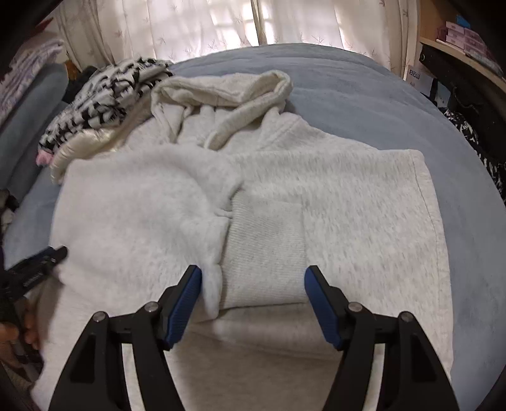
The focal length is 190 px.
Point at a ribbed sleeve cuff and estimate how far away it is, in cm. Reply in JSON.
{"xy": [266, 250], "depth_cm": 12.6}
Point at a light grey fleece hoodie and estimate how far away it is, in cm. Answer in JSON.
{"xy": [348, 196], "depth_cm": 16.7}
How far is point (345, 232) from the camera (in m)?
0.149
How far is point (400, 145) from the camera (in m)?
0.211
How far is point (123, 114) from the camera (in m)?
0.255
